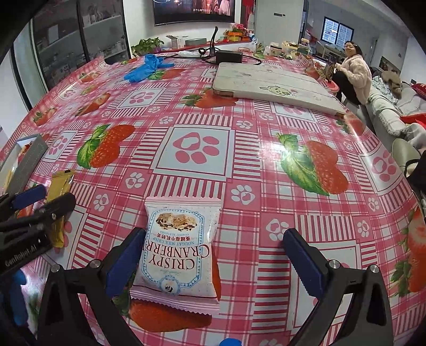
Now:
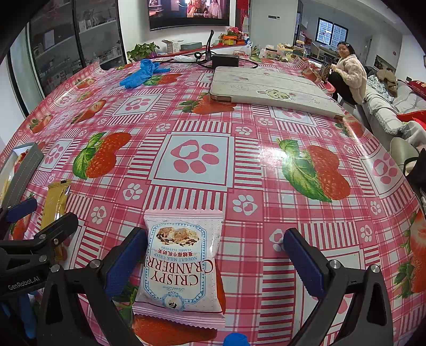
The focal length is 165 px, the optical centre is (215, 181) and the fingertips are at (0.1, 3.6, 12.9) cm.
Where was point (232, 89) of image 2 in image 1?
[235, 85]
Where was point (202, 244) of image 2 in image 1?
[200, 230]
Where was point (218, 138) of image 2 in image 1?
[219, 131]
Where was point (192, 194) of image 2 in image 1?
[192, 183]
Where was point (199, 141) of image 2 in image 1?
[200, 134]
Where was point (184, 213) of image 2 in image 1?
[184, 200]
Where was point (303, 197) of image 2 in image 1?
[301, 190]
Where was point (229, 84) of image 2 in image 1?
[232, 80]
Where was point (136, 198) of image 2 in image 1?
[138, 186]
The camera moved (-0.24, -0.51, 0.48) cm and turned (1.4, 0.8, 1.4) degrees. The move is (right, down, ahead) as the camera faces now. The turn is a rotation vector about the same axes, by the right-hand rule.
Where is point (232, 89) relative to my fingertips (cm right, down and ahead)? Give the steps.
In image 1: (235, 85)
Lens distortion: too large to triangulate
Depth: about 23.1 cm
Right of the camera: about 2.8 cm
Down from the camera: about -14.6 cm
Offset = (right, down, depth) - fingertips = (2.8, -14.6, 23.1) - (0.1, 3.6, 12.9) = (2.7, -18.2, 10.2) cm
Would closing now pinch that exact spot? no
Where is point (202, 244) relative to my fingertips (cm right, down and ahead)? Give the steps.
In image 1: (200, 230)
Lens distortion: small
Without the rotation = (200, 230) rotated by (-1.4, -0.8, -1.4) degrees = (199, 235)
Shift in y = 235 - 244 = -9 px, too small to triangulate
Depth: about 9.4 cm
Right of the camera: about -0.8 cm
Down from the camera: about 3.8 cm
Offset = (right, down, depth) - fingertips = (-0.8, 3.8, 9.4) - (0.1, 3.6, 12.9) = (-0.9, 0.2, -3.5) cm
Would closing now pinch that exact spot? maybe
